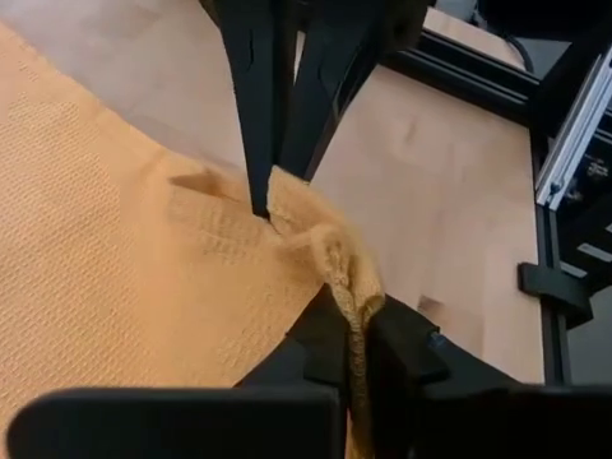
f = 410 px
Estimate, in the real 3D scene, the distance from the spot at (31, 346) to the spot at (523, 262). 0.324 m
How far is the spot at (109, 203) to the spot at (36, 310)? 0.074 m
Less than 0.4 m between the lens and the spot at (532, 305)? (yes/no) Yes
Looking at this photo, would you say the spot at (109, 203) is nearer to the camera than the spot at (398, 98)? (yes/no) Yes
